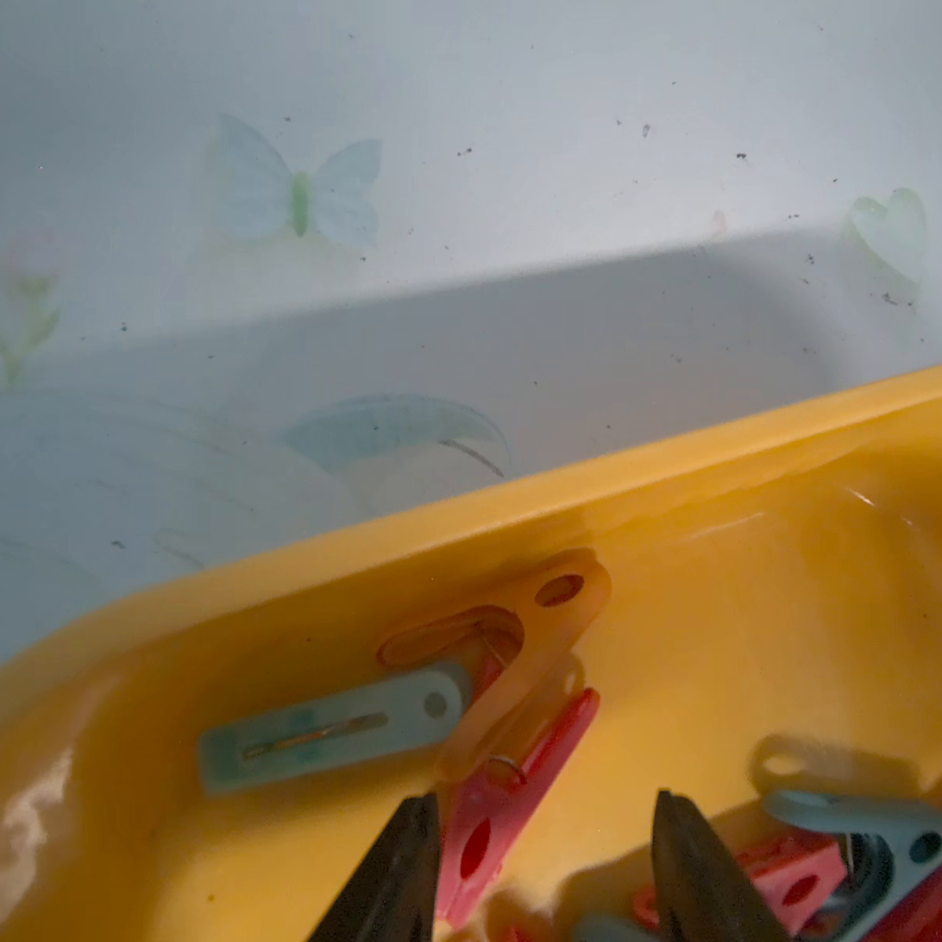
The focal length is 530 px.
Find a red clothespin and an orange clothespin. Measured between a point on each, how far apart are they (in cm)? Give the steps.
Red clothespin: pixel (491, 806), depth ≈ 12.1 cm
Orange clothespin: pixel (543, 606), depth ≈ 12.7 cm
Gap across the image ≈ 4.3 cm
Depth gap = 12.7 - 12.1 = 0.6 cm
Straight-line distance = √(gap across the image² + depth gap²) = √(4.3² + 0.6²) = 4.3 cm
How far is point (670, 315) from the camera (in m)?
0.159
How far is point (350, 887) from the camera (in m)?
0.071
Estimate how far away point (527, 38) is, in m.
0.159
